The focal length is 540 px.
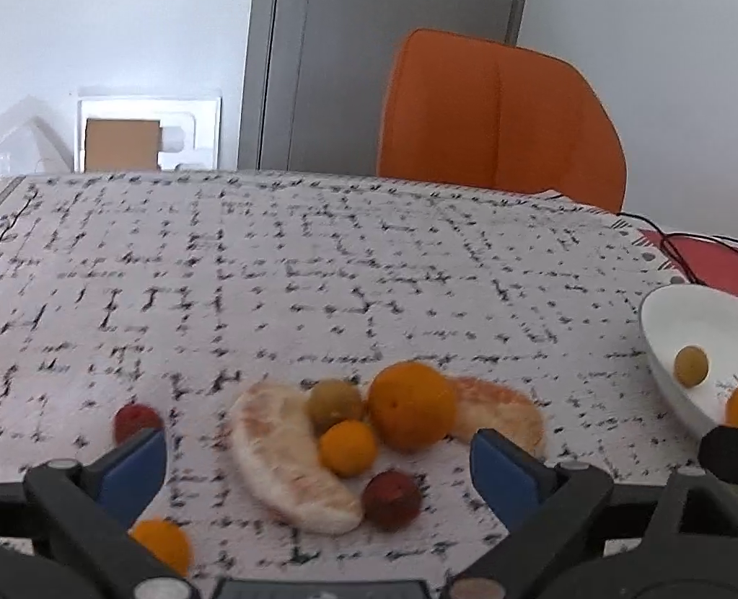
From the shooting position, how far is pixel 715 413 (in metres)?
0.304

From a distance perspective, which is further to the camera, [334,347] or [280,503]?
[334,347]

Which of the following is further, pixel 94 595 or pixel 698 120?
pixel 698 120

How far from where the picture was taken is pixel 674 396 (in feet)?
0.908

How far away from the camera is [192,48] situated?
4.749 feet

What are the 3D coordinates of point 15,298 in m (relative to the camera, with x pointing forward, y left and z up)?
(0.284, 0.220, 0.001)

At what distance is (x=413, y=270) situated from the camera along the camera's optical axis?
0.394m

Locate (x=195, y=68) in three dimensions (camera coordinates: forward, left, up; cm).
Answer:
(148.6, 52.3, 71.6)

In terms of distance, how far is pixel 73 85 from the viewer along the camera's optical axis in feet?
4.599

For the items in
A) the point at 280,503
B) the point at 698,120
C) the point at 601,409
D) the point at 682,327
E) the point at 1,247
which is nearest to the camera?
the point at 280,503

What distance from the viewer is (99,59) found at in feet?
4.543

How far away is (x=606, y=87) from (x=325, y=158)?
923 millimetres

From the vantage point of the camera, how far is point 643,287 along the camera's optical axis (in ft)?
1.480

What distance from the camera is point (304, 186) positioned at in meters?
0.499

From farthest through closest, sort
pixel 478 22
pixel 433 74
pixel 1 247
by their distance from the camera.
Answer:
pixel 478 22
pixel 433 74
pixel 1 247

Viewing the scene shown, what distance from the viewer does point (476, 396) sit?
26.5 centimetres

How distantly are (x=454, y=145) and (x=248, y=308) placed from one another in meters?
0.559

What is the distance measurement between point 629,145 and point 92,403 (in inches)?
51.80

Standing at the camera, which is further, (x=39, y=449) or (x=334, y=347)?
(x=334, y=347)

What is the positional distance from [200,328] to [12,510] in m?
0.216

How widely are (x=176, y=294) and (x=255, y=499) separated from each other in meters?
0.153

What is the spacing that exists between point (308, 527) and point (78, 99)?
5.480 ft

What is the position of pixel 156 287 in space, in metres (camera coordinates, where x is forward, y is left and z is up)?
(0.317, 0.132, 0.008)
